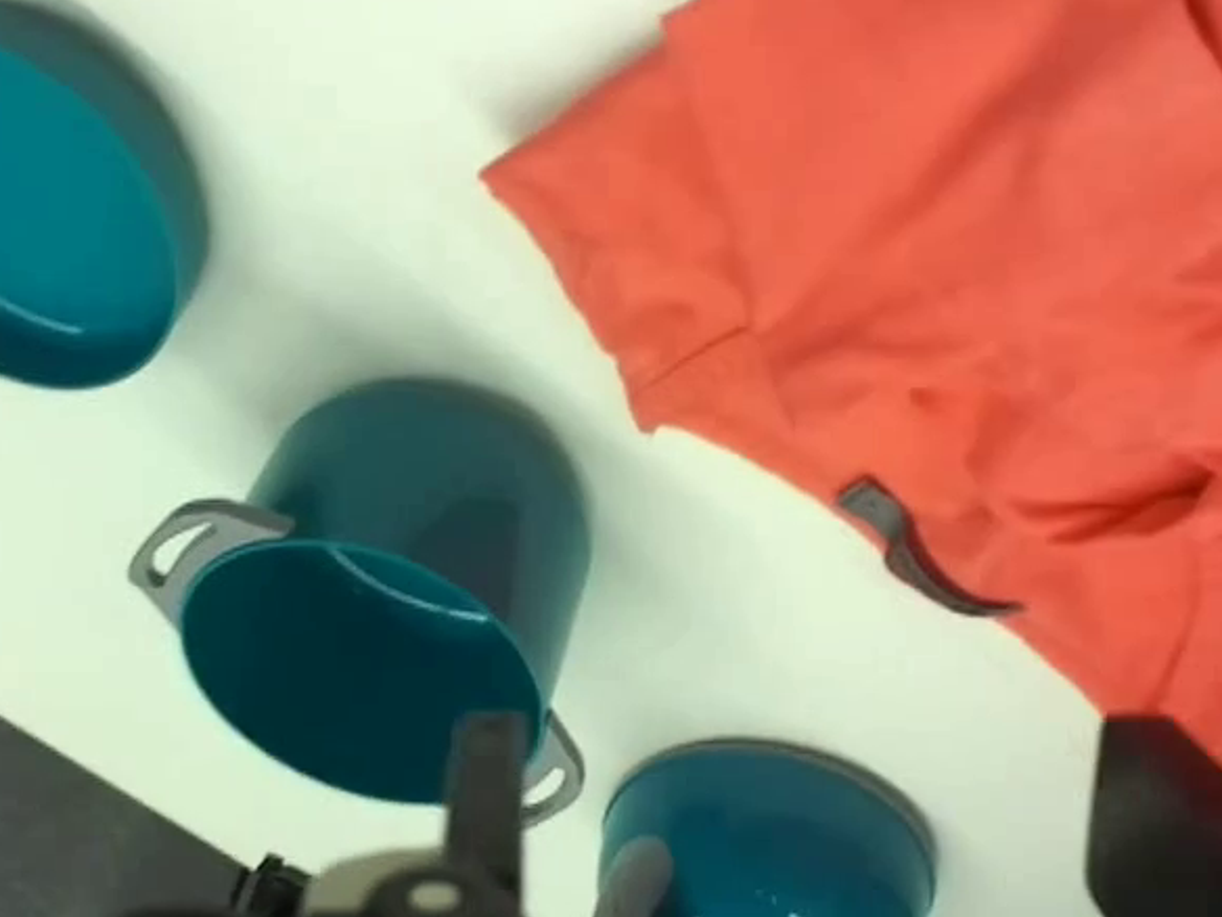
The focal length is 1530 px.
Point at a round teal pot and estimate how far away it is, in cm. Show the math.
Location: (450, 482)
Opposite edges: (138, 590), (577, 602)
Apparent size = √((577 - 138)² + (602 - 590)²) = 439 px
True size ≈ 13.1 cm
Depth = focal length × true size / apparent size = 1530 × 13.1 / 439 = 45.7 cm
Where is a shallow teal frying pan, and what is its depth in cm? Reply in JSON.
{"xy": [1, 210], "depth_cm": 46.7}
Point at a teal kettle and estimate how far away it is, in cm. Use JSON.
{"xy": [819, 855], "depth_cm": 53.5}
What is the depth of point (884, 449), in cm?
44.5
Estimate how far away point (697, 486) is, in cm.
47.6
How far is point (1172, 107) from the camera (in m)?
0.33
